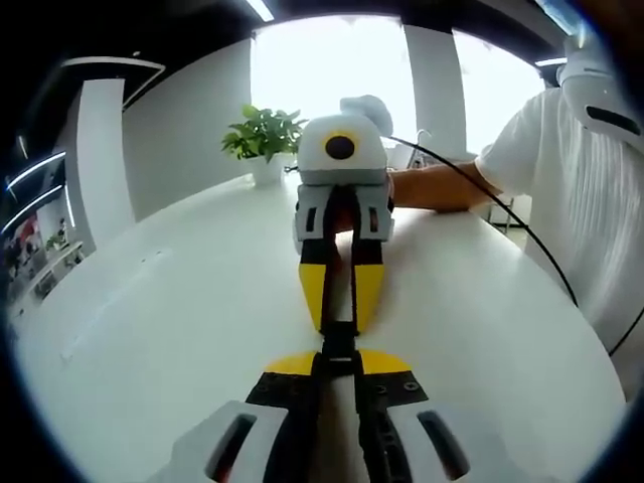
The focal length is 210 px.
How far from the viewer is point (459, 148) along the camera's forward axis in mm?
1840

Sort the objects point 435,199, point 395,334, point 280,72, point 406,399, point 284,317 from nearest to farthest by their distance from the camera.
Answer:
1. point 406,399
2. point 395,334
3. point 284,317
4. point 435,199
5. point 280,72

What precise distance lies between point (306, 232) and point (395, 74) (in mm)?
2361

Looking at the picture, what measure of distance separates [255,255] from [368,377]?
0.742 feet

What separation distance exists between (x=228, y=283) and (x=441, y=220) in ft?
1.095

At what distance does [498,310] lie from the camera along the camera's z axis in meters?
0.141

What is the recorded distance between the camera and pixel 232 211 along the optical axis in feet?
1.592

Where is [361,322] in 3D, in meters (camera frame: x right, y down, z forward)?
(0.022, 0.048, 0.145)

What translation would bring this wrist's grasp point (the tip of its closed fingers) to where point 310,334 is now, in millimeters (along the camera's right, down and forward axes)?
(-12, 9, 25)

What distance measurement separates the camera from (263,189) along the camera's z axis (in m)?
0.715

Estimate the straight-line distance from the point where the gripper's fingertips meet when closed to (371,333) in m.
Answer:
0.039

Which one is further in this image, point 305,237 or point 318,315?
point 305,237

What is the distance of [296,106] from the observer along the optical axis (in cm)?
180.2

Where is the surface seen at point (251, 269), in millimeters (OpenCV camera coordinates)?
(-93, 18, 237)

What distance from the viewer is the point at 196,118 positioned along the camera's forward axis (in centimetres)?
161.3

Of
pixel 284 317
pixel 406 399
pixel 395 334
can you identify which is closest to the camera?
pixel 406 399

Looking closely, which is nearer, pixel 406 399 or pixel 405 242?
pixel 406 399

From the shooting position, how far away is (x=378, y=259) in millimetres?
160

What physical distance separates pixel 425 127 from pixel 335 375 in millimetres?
2379

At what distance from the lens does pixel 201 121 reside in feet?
5.394

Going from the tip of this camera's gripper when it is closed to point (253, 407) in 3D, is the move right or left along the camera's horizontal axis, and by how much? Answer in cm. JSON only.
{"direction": "left", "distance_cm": 2.5}

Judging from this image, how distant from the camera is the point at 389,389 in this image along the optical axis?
70 millimetres

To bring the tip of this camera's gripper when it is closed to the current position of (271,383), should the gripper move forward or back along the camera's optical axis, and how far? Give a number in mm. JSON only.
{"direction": "back", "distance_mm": 48}

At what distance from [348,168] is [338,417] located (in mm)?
167

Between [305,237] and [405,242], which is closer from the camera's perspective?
[305,237]

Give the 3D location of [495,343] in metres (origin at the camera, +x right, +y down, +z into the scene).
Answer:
(0.122, 0.066, 0.113)

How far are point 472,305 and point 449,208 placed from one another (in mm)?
254
